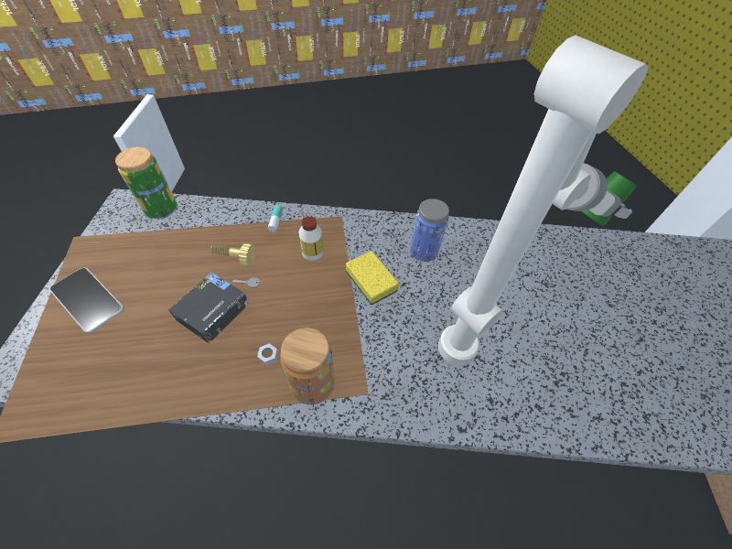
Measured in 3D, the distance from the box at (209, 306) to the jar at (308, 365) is 283 mm.
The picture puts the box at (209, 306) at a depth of 724 mm.
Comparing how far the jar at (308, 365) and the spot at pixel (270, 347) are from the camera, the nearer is the jar at (308, 365).
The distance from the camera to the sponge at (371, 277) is 792 mm.
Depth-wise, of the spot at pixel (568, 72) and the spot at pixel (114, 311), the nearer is the spot at pixel (568, 72).
